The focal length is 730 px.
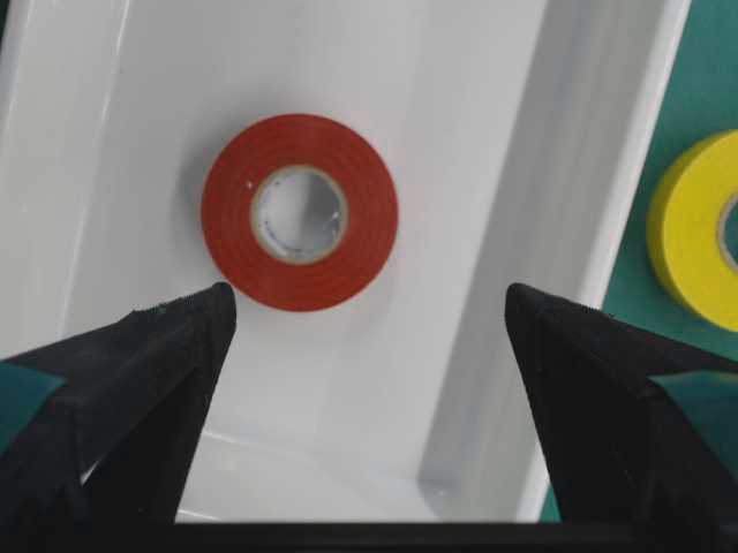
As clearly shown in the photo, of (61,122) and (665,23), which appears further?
(61,122)

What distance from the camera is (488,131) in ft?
0.93

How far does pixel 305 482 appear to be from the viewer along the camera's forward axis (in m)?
0.30

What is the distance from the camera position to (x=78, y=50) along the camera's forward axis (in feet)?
0.89

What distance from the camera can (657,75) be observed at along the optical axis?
0.24m

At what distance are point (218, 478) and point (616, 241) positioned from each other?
0.18 metres

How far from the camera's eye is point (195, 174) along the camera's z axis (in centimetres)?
28.8

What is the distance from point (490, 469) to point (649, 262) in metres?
0.10

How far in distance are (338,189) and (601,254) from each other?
0.10 m

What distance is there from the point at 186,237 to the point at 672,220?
0.597ft

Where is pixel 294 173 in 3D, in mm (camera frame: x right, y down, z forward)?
(-24, -38, 282)

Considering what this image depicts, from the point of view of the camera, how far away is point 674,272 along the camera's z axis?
261 mm

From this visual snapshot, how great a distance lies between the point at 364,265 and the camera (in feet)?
0.89

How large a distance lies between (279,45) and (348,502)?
0.602 feet

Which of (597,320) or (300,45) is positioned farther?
(300,45)

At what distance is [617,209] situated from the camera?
24.7 centimetres

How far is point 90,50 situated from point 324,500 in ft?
0.65

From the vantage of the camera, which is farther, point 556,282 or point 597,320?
point 556,282

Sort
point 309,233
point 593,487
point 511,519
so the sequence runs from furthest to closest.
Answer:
point 309,233
point 511,519
point 593,487

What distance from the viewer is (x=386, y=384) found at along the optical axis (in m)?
0.30

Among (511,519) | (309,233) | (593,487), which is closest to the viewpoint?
(593,487)

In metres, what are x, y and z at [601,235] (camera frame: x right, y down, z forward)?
(0.083, -0.012, 0.249)

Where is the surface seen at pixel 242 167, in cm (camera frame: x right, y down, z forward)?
(-4.2, -3.8, 26.7)
